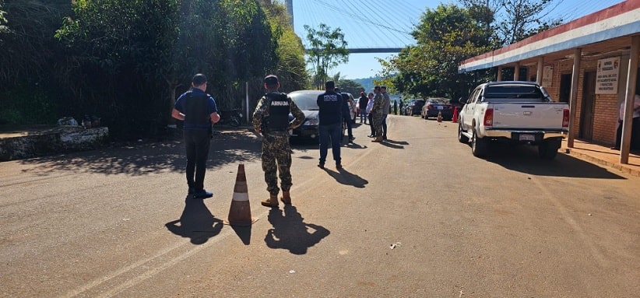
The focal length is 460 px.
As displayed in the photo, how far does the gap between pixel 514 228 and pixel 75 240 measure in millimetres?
4824

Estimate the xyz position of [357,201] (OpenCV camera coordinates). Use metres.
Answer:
(0.54, 0.74, 6.63)

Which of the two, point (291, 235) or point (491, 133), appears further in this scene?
point (491, 133)

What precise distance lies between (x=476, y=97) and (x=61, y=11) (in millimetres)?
12511

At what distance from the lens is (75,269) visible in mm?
4020

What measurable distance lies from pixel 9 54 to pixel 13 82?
3.08 ft

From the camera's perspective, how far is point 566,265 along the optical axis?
4270 millimetres

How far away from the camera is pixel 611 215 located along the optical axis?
6047 millimetres

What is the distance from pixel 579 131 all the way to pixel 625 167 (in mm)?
6618

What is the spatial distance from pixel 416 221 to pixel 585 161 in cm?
717

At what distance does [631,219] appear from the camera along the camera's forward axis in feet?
19.4

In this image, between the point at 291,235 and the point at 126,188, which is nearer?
the point at 291,235

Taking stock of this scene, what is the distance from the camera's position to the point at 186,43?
13914 millimetres

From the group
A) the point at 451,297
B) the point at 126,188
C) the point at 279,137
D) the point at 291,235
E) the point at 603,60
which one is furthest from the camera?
the point at 603,60

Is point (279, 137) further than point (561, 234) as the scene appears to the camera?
Yes

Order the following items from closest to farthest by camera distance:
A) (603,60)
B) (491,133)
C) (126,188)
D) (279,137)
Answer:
(279,137) → (126,188) → (491,133) → (603,60)

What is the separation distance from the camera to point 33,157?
34.4 ft

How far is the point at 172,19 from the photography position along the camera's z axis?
13.6m

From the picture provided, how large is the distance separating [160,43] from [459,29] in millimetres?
26099

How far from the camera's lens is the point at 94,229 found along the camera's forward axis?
17.0ft

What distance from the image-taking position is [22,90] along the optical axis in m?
13.6

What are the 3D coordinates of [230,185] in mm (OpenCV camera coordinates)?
(-1462, 600, 7617)

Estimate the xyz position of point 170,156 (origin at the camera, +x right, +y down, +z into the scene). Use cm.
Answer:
(-352, 16, 1091)
